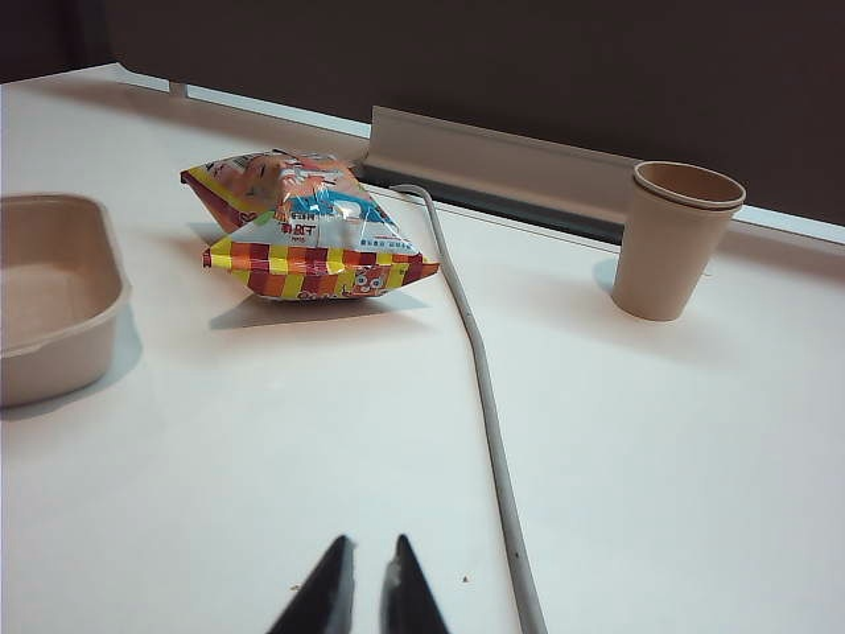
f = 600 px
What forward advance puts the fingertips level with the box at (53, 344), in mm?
In the pointing direction, the distance still to close between the jaws and the box is 169 mm.

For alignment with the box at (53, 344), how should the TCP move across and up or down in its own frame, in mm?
To line the gripper up with the box at (53, 344) in its own frame, it should move 172 mm left and 78 mm down.

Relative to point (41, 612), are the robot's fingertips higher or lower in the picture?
In the picture, the robot's fingertips appear higher than point (41, 612).

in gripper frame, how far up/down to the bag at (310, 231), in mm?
The up/down move of the end effector in its own frame that lines it up with the bag at (310, 231) is 67 mm down.

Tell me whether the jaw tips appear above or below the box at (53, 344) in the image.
In the image, the jaw tips are below the box at (53, 344).

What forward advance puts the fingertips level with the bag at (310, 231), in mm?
In the pointing direction, the distance still to close between the jaws and the bag is 276 mm.

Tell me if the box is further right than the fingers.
Nope

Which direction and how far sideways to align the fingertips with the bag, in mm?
Laterally, the bag lies away from the gripper tips by 70 mm left.

